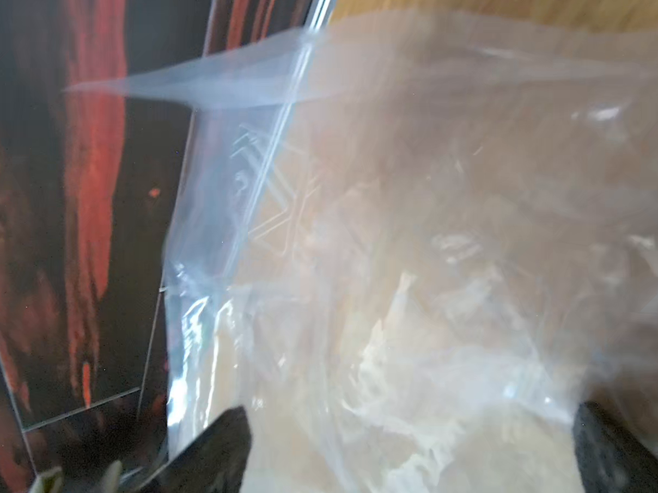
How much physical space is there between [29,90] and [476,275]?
0.771ft

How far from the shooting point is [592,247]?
81 mm

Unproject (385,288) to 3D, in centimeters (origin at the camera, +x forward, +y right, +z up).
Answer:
(15.2, 2.5, -1.6)

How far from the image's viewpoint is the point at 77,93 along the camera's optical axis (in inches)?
8.72

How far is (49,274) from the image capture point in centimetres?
32.0

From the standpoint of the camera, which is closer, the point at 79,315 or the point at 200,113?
the point at 200,113

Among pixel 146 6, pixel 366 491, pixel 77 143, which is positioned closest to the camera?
pixel 366 491

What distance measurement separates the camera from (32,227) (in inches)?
11.03

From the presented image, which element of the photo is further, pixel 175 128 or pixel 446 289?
pixel 175 128

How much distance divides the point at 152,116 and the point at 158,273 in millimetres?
166

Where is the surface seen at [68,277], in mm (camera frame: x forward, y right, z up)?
(331, -196, -20)

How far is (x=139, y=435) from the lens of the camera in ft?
2.19

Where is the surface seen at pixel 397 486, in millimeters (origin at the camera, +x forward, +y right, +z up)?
(155, 30, -92)

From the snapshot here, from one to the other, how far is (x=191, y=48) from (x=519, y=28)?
0.622ft

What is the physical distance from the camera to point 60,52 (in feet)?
0.67

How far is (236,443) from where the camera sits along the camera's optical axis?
0.10 meters

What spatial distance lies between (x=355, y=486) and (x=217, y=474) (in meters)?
0.12

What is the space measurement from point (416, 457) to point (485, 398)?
46 mm

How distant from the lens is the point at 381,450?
162mm

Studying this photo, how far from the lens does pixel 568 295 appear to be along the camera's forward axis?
0.285 ft

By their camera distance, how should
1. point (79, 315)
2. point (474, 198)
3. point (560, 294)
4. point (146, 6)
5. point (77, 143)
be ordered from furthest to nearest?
point (79, 315) > point (77, 143) > point (146, 6) > point (474, 198) > point (560, 294)

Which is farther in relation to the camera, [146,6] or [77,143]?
[77,143]

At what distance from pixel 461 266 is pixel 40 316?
1.193ft
